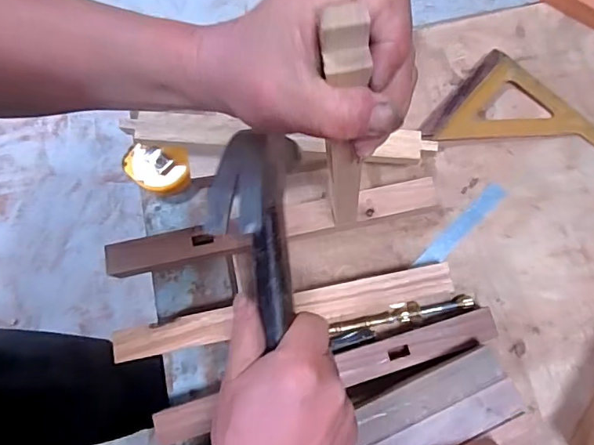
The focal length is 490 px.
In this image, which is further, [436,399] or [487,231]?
[487,231]

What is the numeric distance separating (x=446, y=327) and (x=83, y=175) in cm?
115.6

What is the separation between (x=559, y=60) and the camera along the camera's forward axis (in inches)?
20.76

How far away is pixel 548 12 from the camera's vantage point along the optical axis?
1.778 feet

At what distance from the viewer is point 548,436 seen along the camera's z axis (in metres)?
0.454

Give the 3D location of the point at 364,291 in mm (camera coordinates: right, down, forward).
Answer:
(66, 66, 476)

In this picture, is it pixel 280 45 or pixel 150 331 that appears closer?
pixel 280 45

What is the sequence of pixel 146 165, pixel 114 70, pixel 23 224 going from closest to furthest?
pixel 114 70, pixel 146 165, pixel 23 224

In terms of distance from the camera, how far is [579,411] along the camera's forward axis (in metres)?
0.455

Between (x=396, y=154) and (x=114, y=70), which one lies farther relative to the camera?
(x=396, y=154)

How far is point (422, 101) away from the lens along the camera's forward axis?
0.541 meters

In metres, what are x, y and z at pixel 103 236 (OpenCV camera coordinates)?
(-0.480, 0.033, 1.309)

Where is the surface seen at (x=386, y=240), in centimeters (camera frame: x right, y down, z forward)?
(9.6, 1.8, 51.3)

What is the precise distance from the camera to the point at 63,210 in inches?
52.81

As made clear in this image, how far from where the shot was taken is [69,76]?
0.900ft

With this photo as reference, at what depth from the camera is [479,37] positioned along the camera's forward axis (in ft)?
1.788

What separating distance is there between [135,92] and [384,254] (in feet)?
1.032

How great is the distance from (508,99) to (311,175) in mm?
238

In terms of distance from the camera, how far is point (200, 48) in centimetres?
25.4

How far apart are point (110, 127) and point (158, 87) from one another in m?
1.199

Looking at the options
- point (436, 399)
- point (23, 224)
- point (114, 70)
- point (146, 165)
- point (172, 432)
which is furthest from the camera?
point (23, 224)

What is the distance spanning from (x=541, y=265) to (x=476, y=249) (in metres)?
0.070

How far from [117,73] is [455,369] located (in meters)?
0.349
